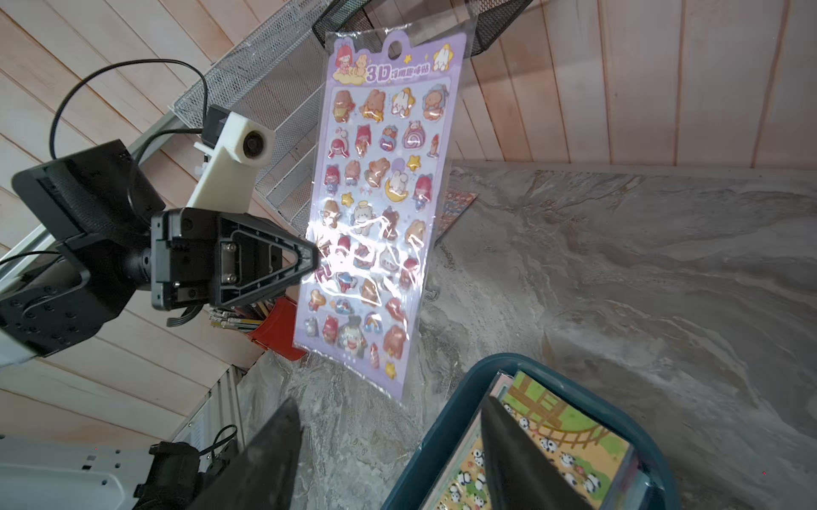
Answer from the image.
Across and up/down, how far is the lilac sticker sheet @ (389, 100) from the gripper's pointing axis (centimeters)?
left: 0.3 cm / up: 8.7 cm
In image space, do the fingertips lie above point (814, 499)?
yes
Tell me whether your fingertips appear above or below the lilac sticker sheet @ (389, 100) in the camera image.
below
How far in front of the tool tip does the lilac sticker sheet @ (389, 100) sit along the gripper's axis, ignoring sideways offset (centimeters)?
~16.4 cm
